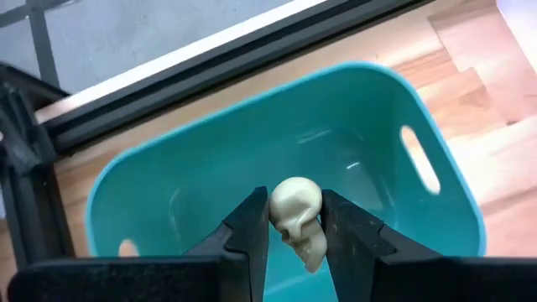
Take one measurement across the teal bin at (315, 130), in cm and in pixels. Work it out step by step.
True size: about 14.6 cm
Edge pixels: (113, 160), (451, 159)
Size in the image = sqrt((451 - 113)^2 + (160 - 159)^2) = 338 px
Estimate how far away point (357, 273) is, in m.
0.070
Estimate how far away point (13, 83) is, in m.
0.176
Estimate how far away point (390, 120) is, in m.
0.136
